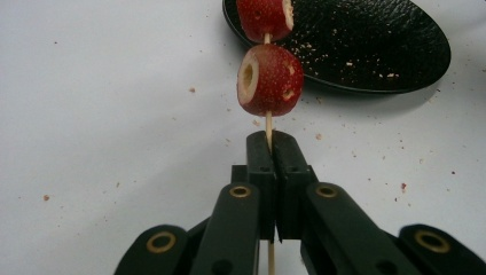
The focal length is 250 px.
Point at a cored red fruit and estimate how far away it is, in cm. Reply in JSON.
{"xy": [271, 72], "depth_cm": 8.9}
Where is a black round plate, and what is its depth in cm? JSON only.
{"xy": [368, 45], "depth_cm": 23.1}
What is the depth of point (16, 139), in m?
0.15
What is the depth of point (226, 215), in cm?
6.2
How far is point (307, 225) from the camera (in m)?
0.07
